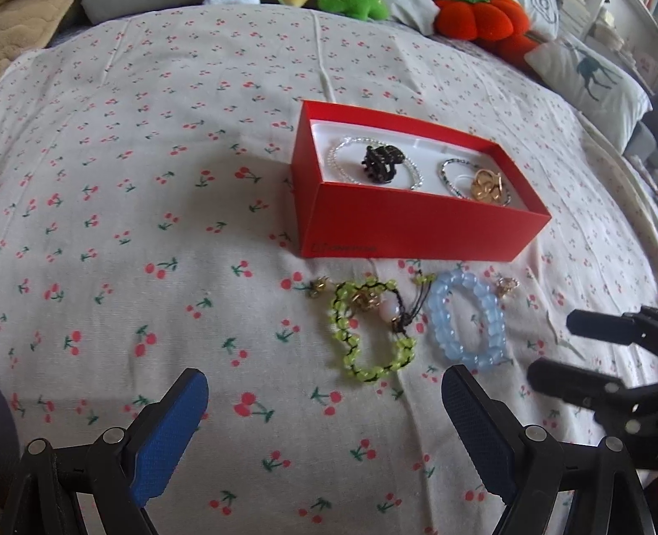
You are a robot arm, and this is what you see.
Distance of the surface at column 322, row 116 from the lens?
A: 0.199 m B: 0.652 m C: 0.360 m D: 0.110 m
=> A
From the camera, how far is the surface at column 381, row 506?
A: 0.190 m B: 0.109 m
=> B
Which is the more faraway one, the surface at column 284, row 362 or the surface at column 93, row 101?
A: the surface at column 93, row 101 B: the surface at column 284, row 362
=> A
